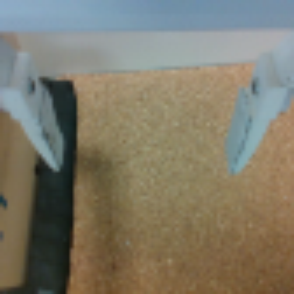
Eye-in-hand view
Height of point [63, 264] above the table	6.1 inches
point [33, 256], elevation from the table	6.3 inches
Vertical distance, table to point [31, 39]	2.7 inches
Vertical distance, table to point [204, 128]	0.0 inches
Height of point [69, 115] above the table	6.3 inches
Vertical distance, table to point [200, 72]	0.0 inches
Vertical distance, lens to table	16.5 inches
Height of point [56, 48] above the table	1.9 inches
